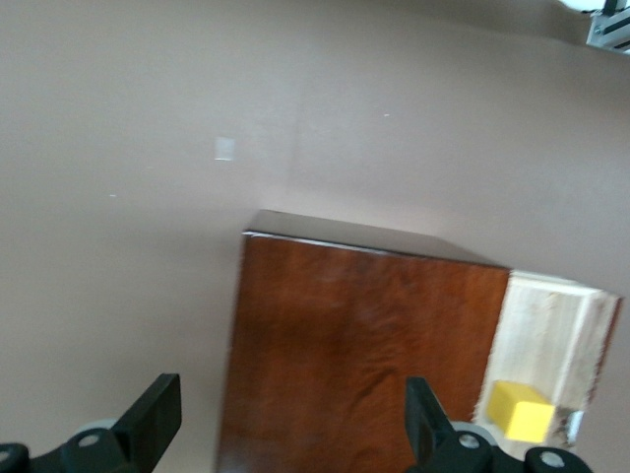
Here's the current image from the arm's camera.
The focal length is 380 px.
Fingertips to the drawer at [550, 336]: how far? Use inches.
about 16.8 in

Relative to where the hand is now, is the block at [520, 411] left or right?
right

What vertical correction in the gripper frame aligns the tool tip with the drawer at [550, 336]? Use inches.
down: 3.2 in

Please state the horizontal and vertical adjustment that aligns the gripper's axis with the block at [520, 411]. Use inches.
right: 9.5 in, down: 6.2 in

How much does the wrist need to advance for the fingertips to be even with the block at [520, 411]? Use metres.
about 0.258 m

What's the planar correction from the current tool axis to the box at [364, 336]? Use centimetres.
right: 5.4 cm, down: 4.5 cm

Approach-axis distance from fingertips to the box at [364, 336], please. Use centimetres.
about 19.3 cm

